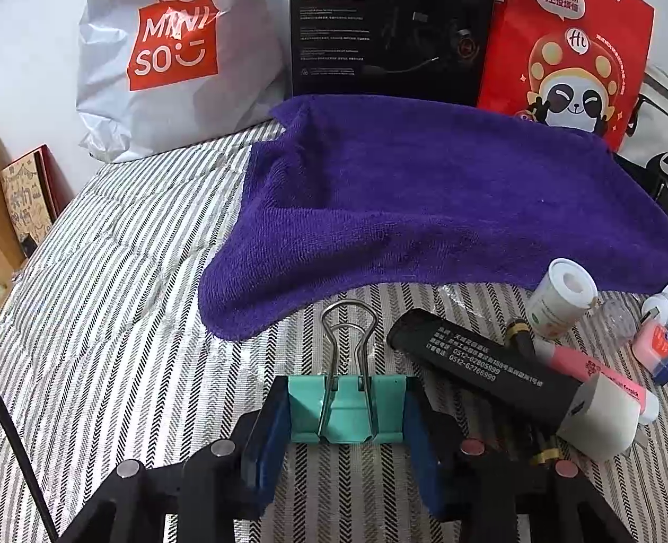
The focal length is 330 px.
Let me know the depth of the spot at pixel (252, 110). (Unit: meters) 0.307 m.
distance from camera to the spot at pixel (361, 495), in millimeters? 94 mm.
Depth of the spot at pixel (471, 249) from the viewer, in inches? 5.6 in.
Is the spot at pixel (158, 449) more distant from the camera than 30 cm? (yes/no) No.
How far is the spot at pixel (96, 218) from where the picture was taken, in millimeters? 222 mm.
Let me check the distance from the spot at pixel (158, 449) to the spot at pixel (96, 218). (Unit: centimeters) 21.4 cm.
